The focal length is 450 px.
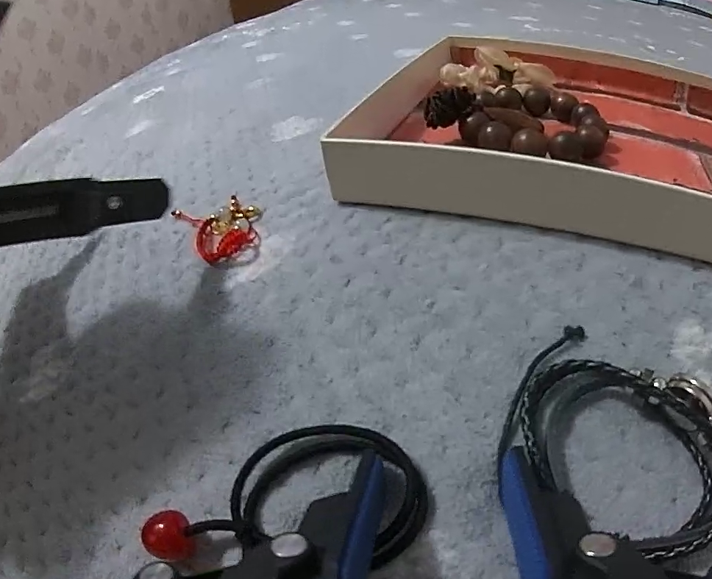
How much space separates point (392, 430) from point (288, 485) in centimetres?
3.6

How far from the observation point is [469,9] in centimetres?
70.7

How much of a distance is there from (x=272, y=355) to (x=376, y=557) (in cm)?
8.3

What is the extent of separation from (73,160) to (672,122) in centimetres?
54.7

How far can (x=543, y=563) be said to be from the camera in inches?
2.42

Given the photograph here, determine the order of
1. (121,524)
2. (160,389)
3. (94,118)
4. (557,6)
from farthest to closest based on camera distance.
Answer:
1. (557,6)
2. (94,118)
3. (160,389)
4. (121,524)

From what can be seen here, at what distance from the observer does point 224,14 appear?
177.5cm

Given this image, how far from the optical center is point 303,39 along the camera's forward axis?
0.607 metres

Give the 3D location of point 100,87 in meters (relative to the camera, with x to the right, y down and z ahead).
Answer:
(-0.969, -0.752, 1.359)

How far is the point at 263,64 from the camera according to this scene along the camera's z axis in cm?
51.2

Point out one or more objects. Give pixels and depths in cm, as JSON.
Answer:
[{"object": "grey bed", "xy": [586, 272], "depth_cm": 16.4}]

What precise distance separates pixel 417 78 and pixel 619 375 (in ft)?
0.851

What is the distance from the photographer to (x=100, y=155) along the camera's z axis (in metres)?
0.380

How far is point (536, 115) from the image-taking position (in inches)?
10.81

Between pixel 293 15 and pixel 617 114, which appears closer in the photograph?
pixel 617 114

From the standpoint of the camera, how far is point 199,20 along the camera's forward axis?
5.466 ft

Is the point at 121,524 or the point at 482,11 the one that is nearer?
the point at 121,524

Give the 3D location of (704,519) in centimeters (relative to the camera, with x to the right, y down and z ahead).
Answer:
(9.3, 6.2, 8.4)
